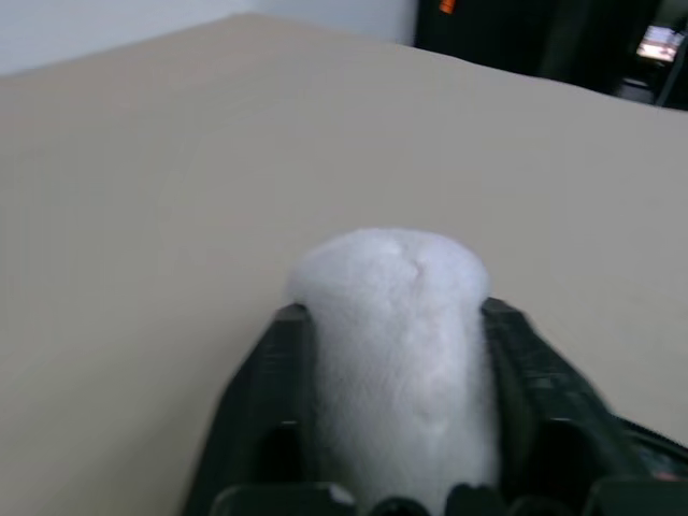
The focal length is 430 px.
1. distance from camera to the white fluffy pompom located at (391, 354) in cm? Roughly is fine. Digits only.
7
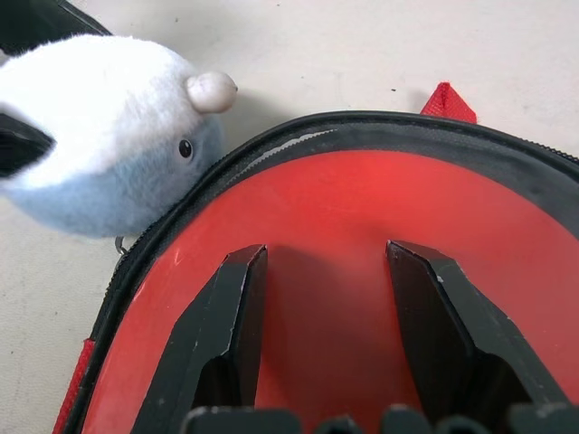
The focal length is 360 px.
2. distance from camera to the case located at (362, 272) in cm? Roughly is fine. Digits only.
10
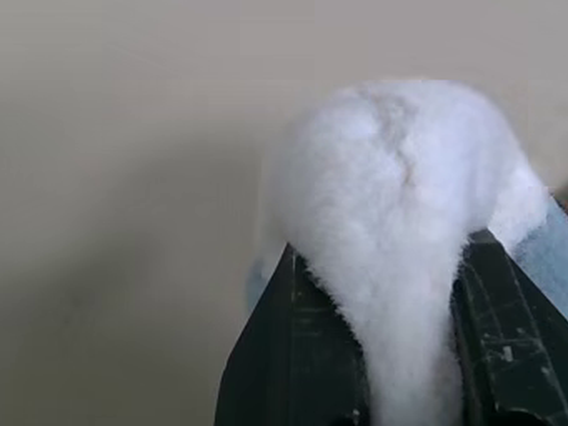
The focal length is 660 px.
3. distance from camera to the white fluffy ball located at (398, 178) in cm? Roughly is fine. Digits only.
7
